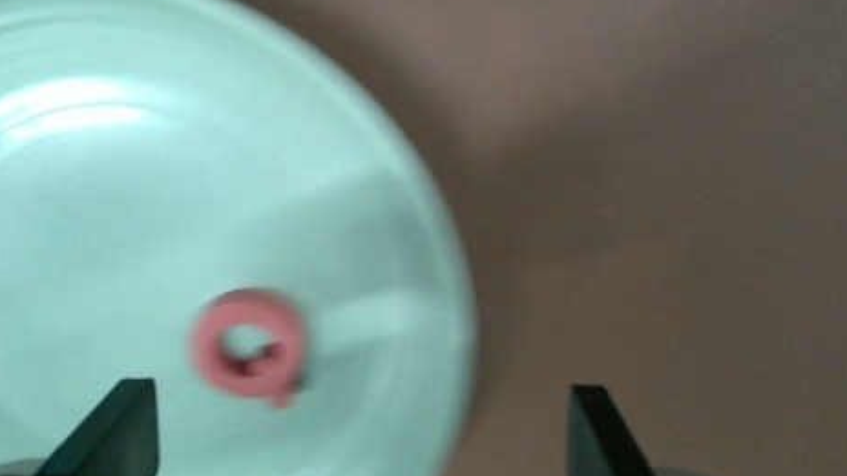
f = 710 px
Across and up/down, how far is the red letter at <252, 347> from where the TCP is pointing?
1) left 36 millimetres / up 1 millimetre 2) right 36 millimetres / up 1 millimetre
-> 1
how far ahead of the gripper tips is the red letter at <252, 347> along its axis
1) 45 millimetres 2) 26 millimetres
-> 1
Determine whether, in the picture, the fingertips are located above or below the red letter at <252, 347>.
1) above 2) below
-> 2
